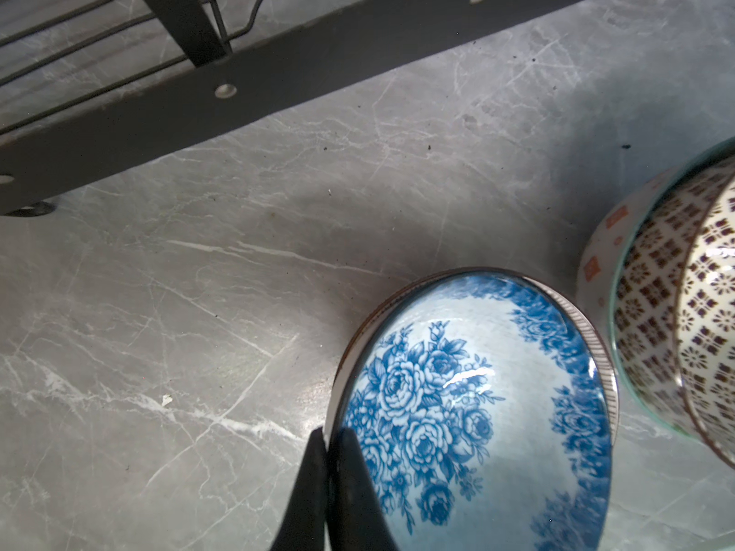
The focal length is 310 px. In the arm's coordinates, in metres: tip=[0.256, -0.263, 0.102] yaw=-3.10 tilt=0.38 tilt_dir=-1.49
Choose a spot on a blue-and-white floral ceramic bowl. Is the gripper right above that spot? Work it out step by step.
Blue-and-white floral ceramic bowl: at (474, 410)
Where the gripper would land: (333, 347)
Gap right in the picture ≈ 0.069 m
Gap up in the picture ≈ -0.019 m
Picture right, in the arm's axes = (cos(yaw), sin(yaw)) = (cos(-3.10), sin(-3.10)) = (-0.999, -0.042)
Picture up, in the arm's axes = (-sin(yaw), cos(yaw)) = (0.042, -0.999)
Move = gap right × picture right + gap up × picture up = 0.069 × (-0.999, -0.042) + (-0.019) × (0.042, -0.999) = (-0.070, 0.016) m
Target = tip + move = (0.256, -0.263) + (-0.070, 0.016) = (0.186, -0.247) m
Distance to move = √((-0.070)² + 0.016²) = 0.072 m
Lined up (within 0.02 m)? 0.072 ≥ 0.02, so no
